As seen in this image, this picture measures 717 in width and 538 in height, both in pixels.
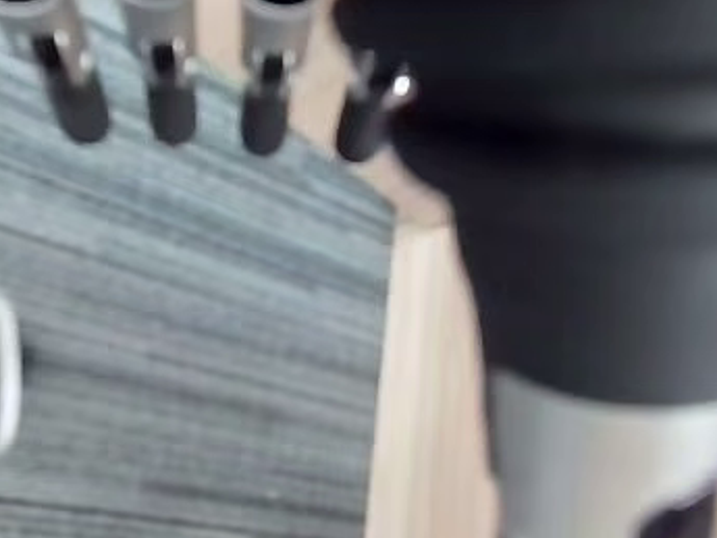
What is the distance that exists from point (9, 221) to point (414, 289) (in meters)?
0.359

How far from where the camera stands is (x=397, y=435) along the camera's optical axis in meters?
0.568

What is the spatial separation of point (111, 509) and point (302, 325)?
223 mm

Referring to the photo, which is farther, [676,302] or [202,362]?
[202,362]

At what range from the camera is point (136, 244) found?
18.60 inches

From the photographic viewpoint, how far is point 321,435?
0.549 m

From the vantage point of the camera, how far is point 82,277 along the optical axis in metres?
0.439

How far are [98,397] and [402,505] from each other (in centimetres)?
26.9

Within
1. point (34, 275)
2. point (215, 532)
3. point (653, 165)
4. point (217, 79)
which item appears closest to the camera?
point (653, 165)

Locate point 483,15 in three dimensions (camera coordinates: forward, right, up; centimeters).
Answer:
(4.7, 0.8, 1.8)

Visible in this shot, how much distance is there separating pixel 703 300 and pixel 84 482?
0.446 m

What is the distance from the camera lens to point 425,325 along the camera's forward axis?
588mm

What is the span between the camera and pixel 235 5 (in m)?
0.426

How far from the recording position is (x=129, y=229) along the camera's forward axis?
47.1 cm

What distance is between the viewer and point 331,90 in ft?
1.561

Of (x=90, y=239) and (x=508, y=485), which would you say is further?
(x=90, y=239)

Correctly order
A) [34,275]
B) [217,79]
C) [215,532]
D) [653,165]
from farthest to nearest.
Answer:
[217,79] → [215,532] → [34,275] → [653,165]

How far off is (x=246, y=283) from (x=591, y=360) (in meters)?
0.494

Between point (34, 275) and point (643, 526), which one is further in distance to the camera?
point (34, 275)

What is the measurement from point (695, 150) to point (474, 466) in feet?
1.841

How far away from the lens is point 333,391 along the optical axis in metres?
0.568

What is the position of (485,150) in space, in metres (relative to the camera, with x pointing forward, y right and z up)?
(0.051, 0.009, 0.009)

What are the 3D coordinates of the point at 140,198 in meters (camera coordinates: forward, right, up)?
(0.483, -0.174, 0.058)
